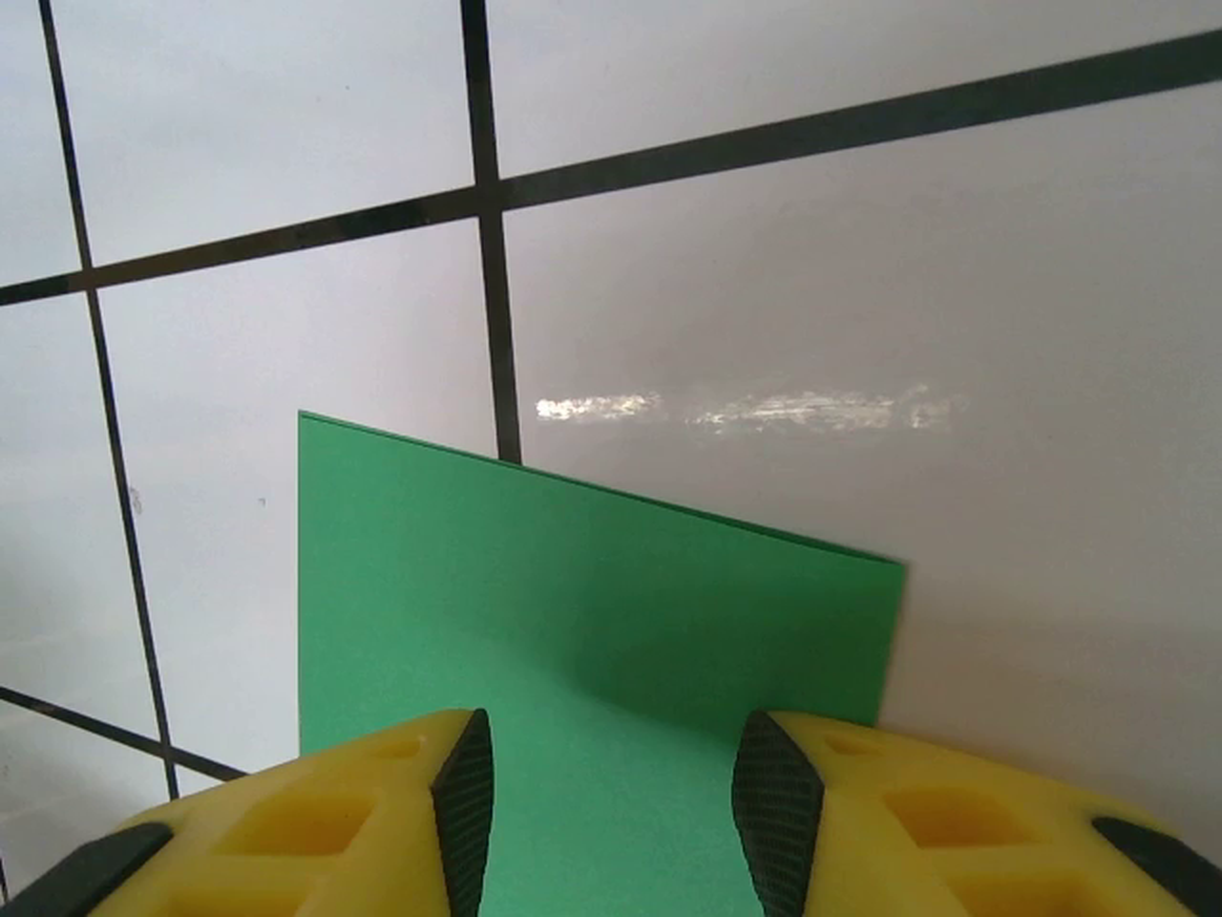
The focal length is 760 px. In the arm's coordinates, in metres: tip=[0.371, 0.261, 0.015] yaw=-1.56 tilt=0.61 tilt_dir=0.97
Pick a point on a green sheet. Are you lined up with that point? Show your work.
Green sheet: pixel (617, 625)
Where the gripper would land, going straight down: (651, 723)
Error right in the image: about -0.005 m
Error up in the image: about 0.012 m
Image right, in the arm's axes = (cos(yaw), sin(yaw)) = (cos(-1.56), sin(-1.56)) = (0.011, -1.000)
Image up, in the arm's axes = (-sin(yaw), cos(yaw)) = (1.000, 0.011)
Move = error right * image right + error up * image up = -0.005 * (0.011, -1.000) + 0.012 * (1.000, 0.011) = (0.012, 0.005) m
New position = tip + move = (0.371, 0.261) + (0.012, 0.005) = (0.383, 0.266) m
Length of the move = sqrt(0.012^2 + 0.005^2) = 0.013 m
Lined up (within 0.02 m)? 0.013 < 0.02, so yes
